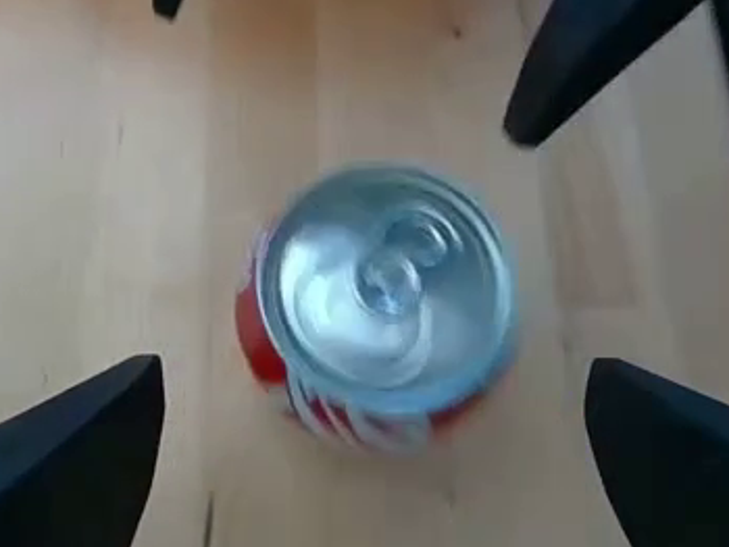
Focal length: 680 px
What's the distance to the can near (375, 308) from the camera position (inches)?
Approximately 5.5 inches.
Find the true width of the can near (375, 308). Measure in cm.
I'd put it at 6.0 centimetres.
